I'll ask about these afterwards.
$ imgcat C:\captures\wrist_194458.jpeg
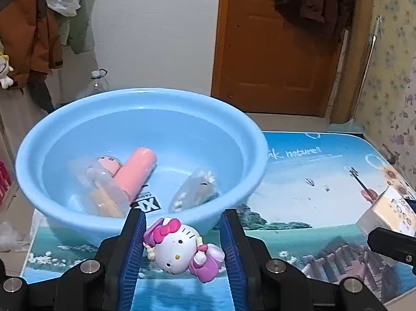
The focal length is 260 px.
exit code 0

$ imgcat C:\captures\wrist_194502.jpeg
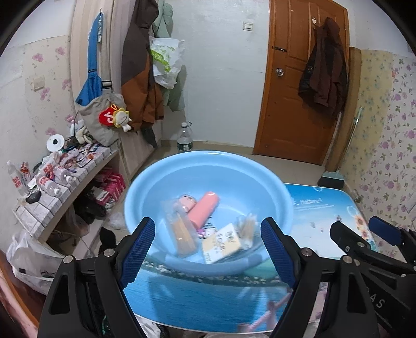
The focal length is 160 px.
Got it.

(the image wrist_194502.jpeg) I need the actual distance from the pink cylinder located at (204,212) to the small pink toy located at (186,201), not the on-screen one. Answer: 4.4 cm
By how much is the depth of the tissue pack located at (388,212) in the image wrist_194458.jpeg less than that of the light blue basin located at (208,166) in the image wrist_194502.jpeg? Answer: 18.8 cm
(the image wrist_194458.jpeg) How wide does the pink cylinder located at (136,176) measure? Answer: 3.4 cm
